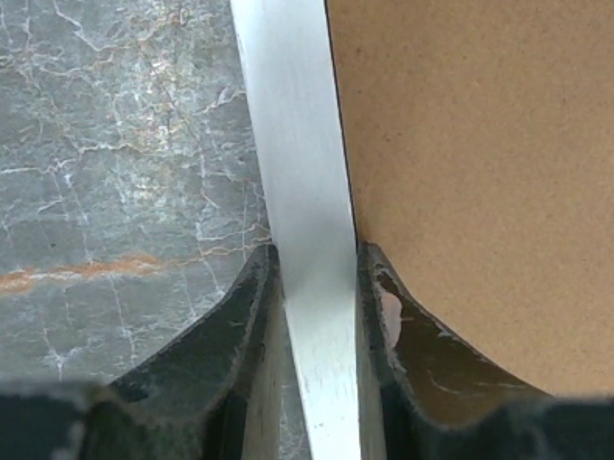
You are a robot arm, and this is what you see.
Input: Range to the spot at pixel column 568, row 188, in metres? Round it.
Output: 0.16 metres.
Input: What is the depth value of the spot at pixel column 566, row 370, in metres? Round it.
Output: 0.18 metres.
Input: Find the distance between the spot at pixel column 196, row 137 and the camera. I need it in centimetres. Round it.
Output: 16 centimetres.
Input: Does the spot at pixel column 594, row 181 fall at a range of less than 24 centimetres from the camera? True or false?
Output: True.
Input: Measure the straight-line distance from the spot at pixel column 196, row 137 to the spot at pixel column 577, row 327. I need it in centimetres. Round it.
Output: 11 centimetres.
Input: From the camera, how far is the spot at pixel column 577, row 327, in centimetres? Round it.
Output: 17 centimetres.
